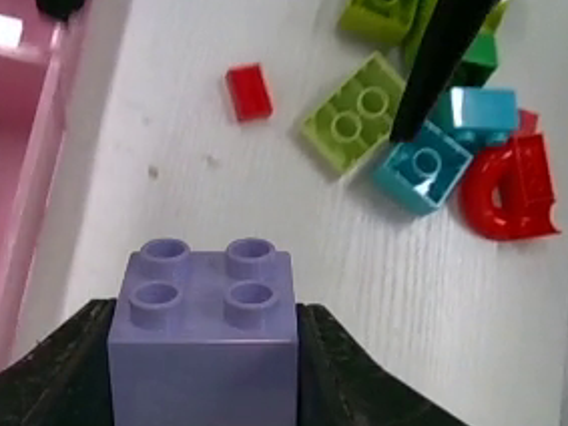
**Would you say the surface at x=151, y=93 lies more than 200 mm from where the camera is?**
Yes

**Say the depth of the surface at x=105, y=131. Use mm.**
Approx. 349 mm

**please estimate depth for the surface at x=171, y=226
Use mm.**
Approx. 347 mm

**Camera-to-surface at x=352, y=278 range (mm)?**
Approx. 361 mm

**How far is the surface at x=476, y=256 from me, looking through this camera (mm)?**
Approx. 378 mm

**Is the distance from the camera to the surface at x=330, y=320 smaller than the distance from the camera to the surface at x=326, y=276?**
Yes

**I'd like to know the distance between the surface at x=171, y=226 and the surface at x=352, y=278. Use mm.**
Approx. 85 mm

